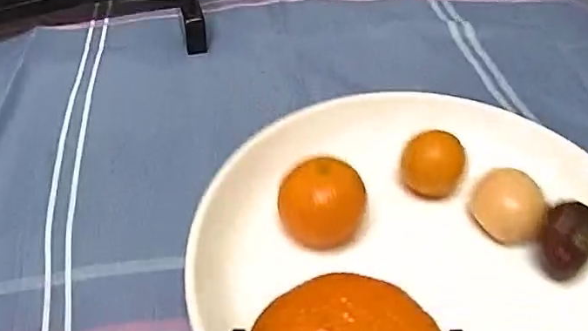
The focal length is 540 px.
Rotate the picture 90 degrees anticlockwise: which edge, top or bottom, is the dark fruit located at <568, 239> now closer to? Answer in JSON.
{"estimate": "top"}
Sharing only one half of the picture, left or right, which half would mostly leave out the dark fruit located at <568, 239>? Answer in JSON.
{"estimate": "left"}
Would rotating the camera to the right push the pale fruit located at <509, 206> further from the centre of view? Answer in JSON.
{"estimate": "no"}
Between the pale fruit located at <509, 206> and the image centre, which has the smaller pixel x-coordinate, the centre or the object? Answer in JSON.
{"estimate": "the centre"}
